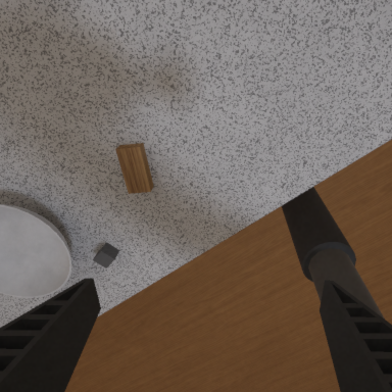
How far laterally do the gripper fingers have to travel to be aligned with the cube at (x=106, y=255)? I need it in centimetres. Left by 19.3 cm.
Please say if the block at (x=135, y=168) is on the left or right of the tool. Left.
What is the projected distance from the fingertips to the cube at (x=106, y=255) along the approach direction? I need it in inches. 11.0 in.
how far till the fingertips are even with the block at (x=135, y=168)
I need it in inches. 11.1 in.
